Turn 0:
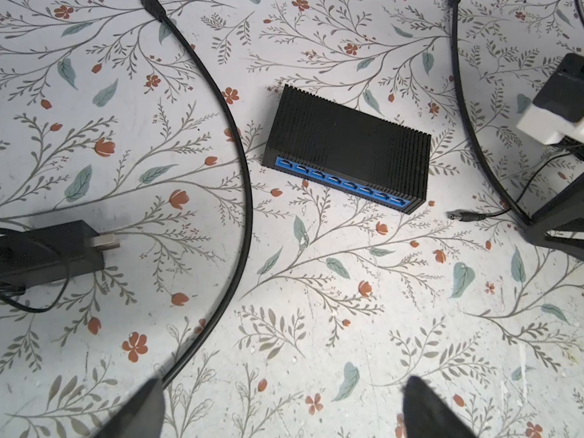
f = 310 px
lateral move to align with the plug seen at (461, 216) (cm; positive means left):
-17
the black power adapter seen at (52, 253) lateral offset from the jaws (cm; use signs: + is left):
14
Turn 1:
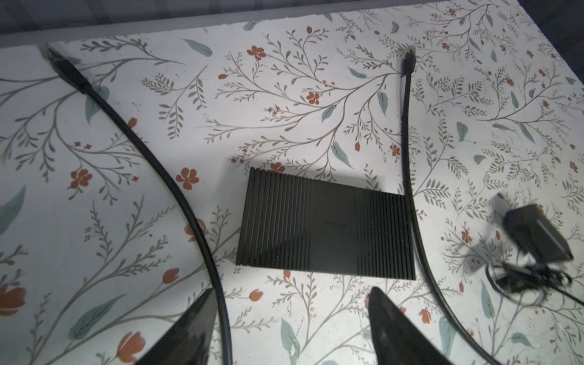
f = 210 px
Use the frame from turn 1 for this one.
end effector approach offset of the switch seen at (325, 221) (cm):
7
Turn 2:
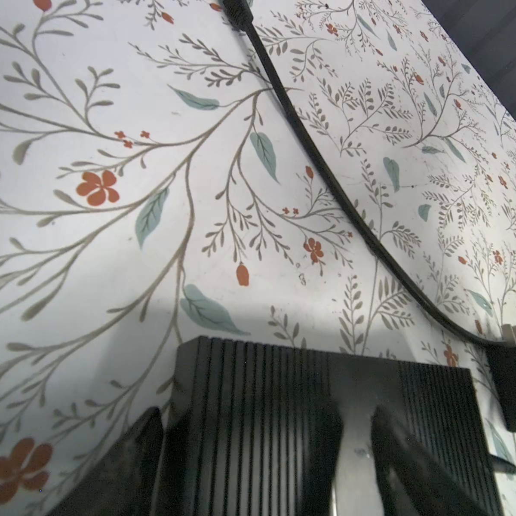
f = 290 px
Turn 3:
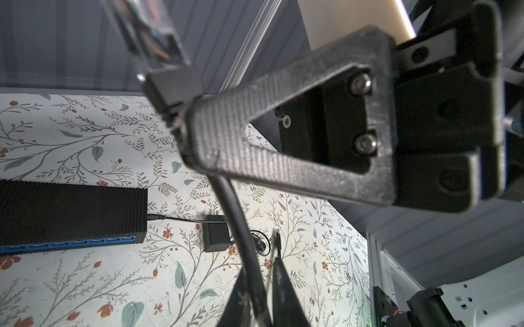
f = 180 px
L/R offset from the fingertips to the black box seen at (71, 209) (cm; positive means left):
21
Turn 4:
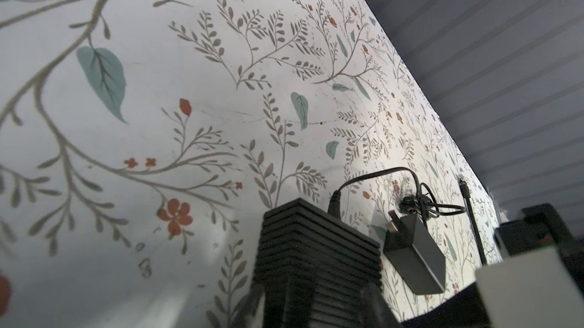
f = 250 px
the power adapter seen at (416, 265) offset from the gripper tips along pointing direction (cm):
7
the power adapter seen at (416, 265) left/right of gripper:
right
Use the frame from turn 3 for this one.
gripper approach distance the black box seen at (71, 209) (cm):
10
